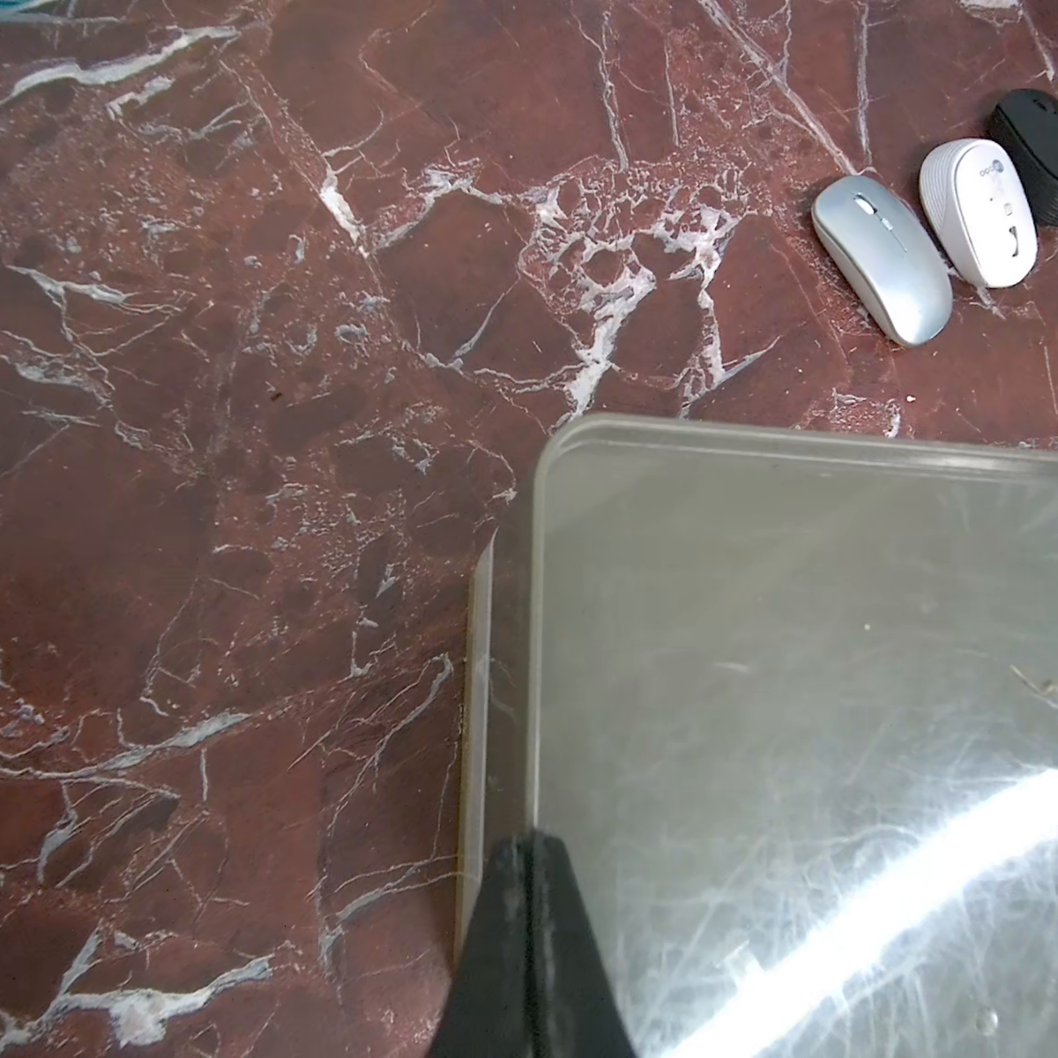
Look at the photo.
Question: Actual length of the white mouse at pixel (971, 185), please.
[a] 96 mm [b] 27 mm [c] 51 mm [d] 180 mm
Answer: a

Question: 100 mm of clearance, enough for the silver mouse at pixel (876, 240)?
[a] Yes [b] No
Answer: a

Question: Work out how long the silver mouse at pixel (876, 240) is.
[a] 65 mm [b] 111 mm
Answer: b

